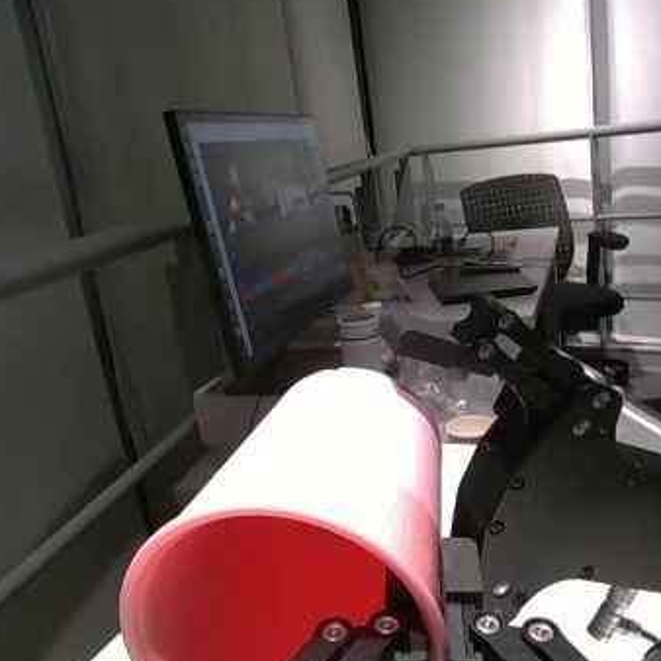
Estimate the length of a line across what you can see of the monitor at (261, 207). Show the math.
True size ≈ 36.3 cm
Opposite edges: (238, 116), (295, 334)
Size in the image = √((295 − 238)² + (334 − 116)²) = 225 px
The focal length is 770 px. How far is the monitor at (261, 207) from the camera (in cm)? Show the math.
Depth = focal length × true size ÷ size in the image = 770 × 36.3 ÷ 225 = 124.2 cm
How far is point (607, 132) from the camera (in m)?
2.991
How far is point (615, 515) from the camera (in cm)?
25.8
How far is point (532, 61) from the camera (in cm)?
306.0
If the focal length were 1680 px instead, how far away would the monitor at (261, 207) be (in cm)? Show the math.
Depth = focal length × true size ÷ size in the image = 1680 × 36.3 ÷ 225 = 271.0 cm
